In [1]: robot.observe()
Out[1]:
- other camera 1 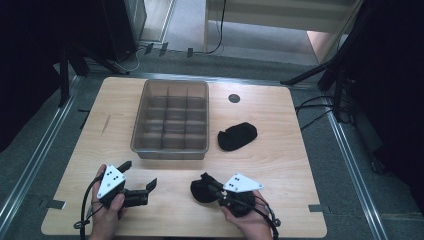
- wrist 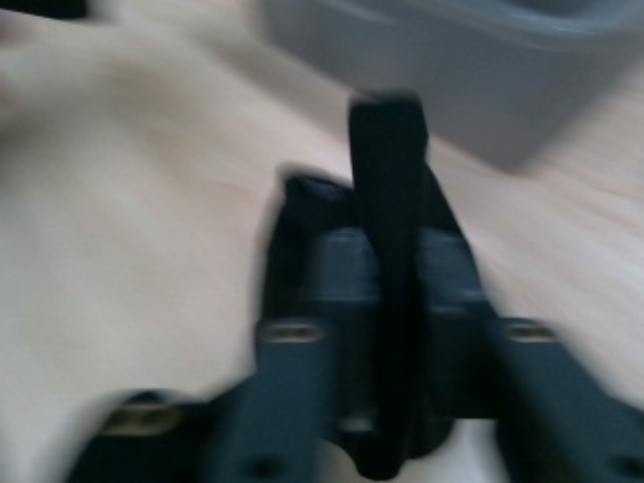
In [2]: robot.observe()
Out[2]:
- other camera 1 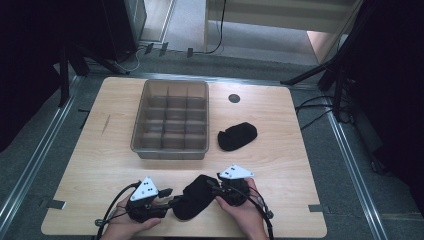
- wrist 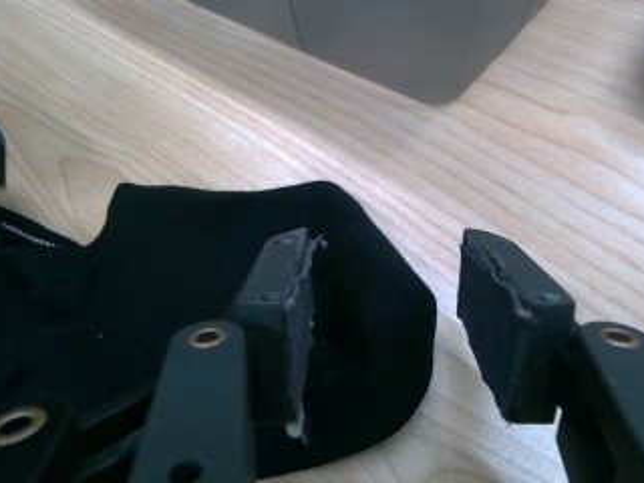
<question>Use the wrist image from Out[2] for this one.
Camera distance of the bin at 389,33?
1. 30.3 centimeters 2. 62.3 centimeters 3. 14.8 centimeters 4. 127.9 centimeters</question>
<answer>3. 14.8 centimeters</answer>
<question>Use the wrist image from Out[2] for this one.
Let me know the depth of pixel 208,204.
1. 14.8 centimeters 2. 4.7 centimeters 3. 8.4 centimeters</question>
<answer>1. 14.8 centimeters</answer>
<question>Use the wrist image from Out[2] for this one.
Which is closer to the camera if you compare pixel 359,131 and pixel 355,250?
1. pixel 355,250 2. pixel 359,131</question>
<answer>1. pixel 355,250</answer>
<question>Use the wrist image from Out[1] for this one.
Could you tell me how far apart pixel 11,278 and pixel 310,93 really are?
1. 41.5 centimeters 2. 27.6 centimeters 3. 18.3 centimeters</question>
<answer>3. 18.3 centimeters</answer>
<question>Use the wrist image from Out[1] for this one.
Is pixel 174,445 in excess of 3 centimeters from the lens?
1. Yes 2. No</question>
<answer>1. Yes</answer>
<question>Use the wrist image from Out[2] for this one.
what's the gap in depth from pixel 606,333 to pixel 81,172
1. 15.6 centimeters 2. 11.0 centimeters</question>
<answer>2. 11.0 centimeters</answer>
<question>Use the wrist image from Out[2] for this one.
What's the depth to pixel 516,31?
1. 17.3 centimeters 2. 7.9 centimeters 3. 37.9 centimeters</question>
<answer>1. 17.3 centimeters</answer>
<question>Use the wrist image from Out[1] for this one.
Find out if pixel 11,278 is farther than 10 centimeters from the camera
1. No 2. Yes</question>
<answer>2. Yes</answer>
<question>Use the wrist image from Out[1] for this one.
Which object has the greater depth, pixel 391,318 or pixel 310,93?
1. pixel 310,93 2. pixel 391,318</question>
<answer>1. pixel 310,93</answer>
